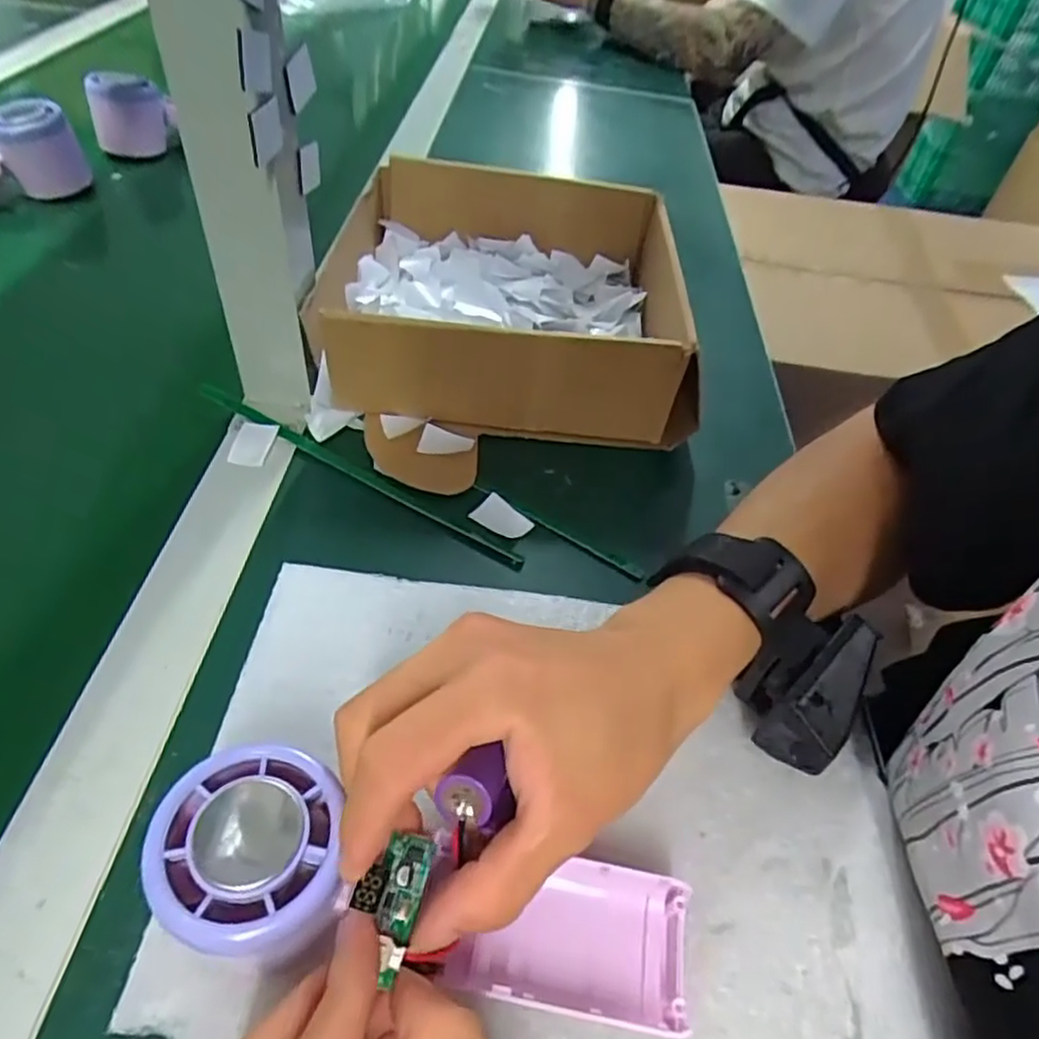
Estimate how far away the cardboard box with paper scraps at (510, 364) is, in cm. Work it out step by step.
Edge pixels: (302, 324), (695, 324)
Actual size ≈ 25.5 cm
Apparent size = 695 − 302 = 393 px
Focal length ≈ 680 px
Distance = focal length × actual size / apparent size = 680 × 25.5 / 393 = 44.1 cm
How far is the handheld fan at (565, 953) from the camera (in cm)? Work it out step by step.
Edge pixels: (155, 814), (688, 912)
Actual size ≈ 16.5 cm
Apparent size = √((688 − 155)² + (912 − 814)²) = 542 px
Distance = focal length × actual size / apparent size = 680 × 16.5 / 542 = 20.7 cm
